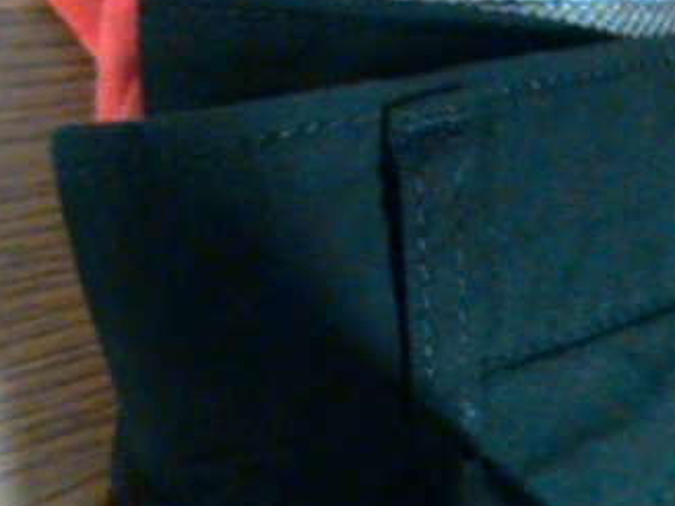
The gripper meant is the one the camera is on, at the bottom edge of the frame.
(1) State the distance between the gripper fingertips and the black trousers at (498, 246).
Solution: 4.3 centimeters
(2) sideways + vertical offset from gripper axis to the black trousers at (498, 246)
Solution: right 2.6 centimeters, up 3.1 centimeters
